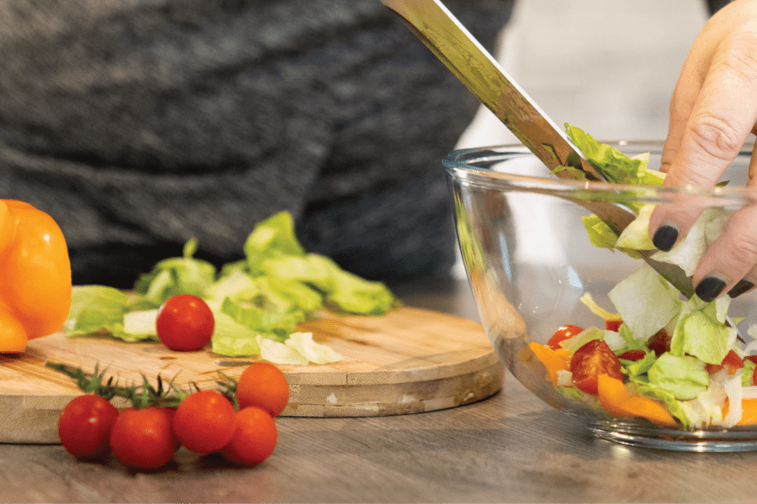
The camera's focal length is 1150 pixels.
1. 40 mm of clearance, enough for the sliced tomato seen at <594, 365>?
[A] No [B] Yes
[B] Yes
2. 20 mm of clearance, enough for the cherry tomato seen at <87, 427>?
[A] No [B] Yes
[A] No
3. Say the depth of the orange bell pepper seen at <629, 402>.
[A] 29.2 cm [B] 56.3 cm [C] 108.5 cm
[B] 56.3 cm
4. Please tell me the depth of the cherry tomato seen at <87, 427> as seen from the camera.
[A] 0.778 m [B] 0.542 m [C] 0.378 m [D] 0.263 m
[B] 0.542 m
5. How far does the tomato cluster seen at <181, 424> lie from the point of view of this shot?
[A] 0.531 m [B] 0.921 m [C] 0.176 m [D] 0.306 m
[A] 0.531 m
